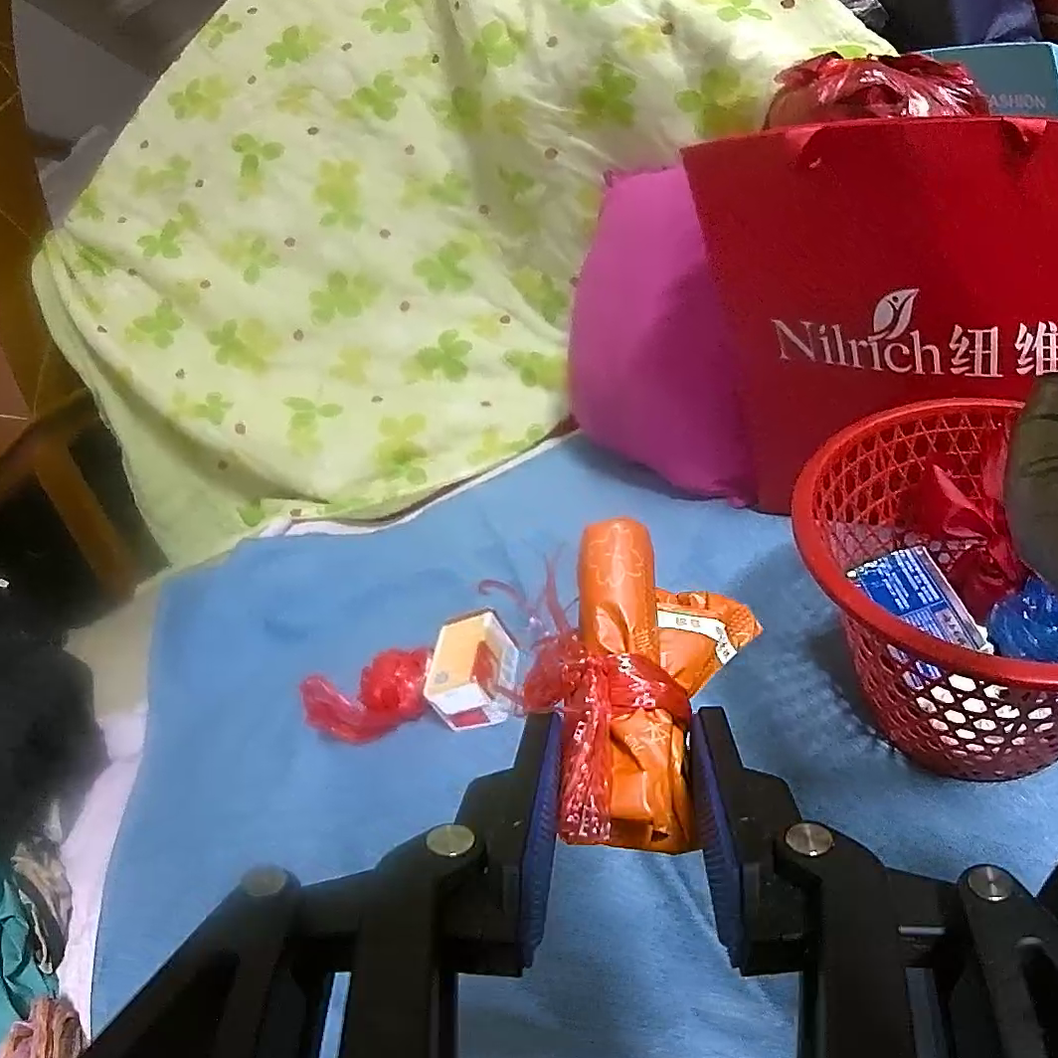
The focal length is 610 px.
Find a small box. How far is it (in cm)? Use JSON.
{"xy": [471, 673], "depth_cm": 41.9}
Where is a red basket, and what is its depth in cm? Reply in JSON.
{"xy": [829, 504], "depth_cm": 33.0}
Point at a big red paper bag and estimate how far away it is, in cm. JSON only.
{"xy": [939, 285], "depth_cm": 30.7}
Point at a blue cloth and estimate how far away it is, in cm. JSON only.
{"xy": [382, 783], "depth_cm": 42.8}
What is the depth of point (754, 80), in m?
0.501
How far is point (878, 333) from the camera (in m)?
0.356
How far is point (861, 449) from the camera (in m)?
0.349
